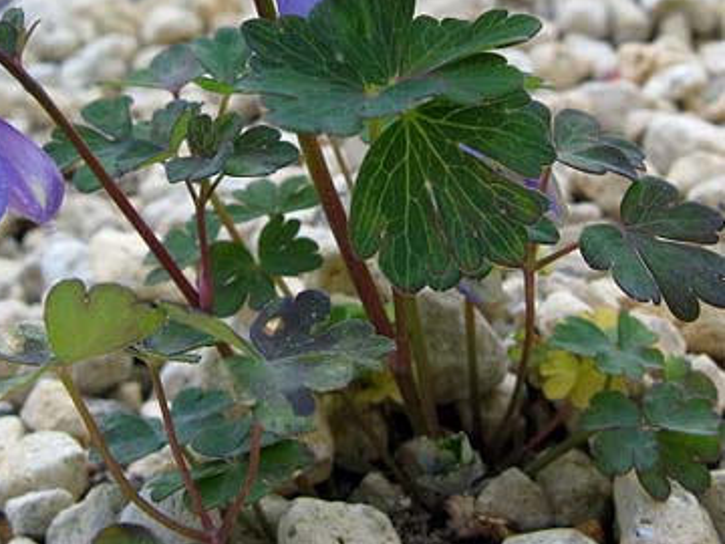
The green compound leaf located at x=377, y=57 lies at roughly 249 mm from the camera.
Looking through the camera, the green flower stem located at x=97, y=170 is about 271 mm away.
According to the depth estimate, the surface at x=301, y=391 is 246 mm from the camera.
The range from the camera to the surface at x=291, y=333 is 261 mm.
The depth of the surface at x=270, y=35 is 250 mm.
